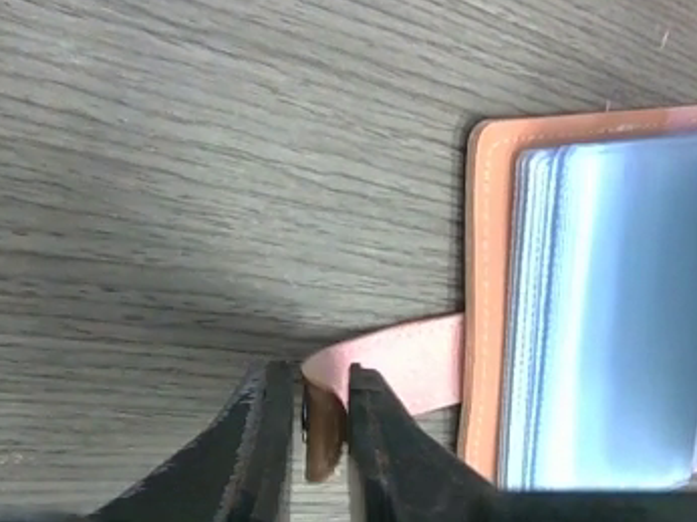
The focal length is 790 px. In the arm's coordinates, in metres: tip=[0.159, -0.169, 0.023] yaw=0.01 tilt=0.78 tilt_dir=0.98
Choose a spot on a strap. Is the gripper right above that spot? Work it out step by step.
Strap: at (417, 357)
Where the gripper would land: (303, 378)
Offset right in the image ~ 0.030 m
Offset up in the image ~ -0.001 m
Image right, in the arm's axes = (cos(yaw), sin(yaw)) = (cos(0.01), sin(0.01)) = (1.000, 0.010)
Image up, in the arm's axes = (-sin(yaw), cos(yaw)) = (-0.010, 1.000)
Move = offset right * image right + offset up * image up = 0.030 * (1.000, 0.010) + (-0.001) * (-0.010, 1.000) = (0.030, -0.001) m
Target = tip + move = (0.159, -0.169) + (0.030, -0.001) = (0.189, -0.170) m
Length of the move = sqrt(0.030**2 + (-0.001)**2) = 0.030 m
Lined up (within 0.02 m)? 0.030 >= 0.02, so no
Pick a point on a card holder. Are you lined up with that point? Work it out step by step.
Card holder: at (641, 242)
Where the gripper would land: (303, 378)
Offset right in the image ~ 0.081 m
Offset up in the image ~ 0.021 m
Image right, in the arm's axes = (cos(yaw), sin(yaw)) = (cos(0.01), sin(0.01)) = (1.000, 0.010)
Image up, in the arm's axes = (-sin(yaw), cos(yaw)) = (-0.010, 1.000)
Move = offset right * image right + offset up * image up = 0.081 * (1.000, 0.010) + 0.021 * (-0.010, 1.000) = (0.081, 0.022) m
Target = tip + move = (0.159, -0.169) + (0.081, 0.022) = (0.240, -0.147) m
Length of the move = sqrt(0.081**2 + 0.022**2) = 0.084 m
Lined up (within 0.02 m)? 0.084 >= 0.02, so no
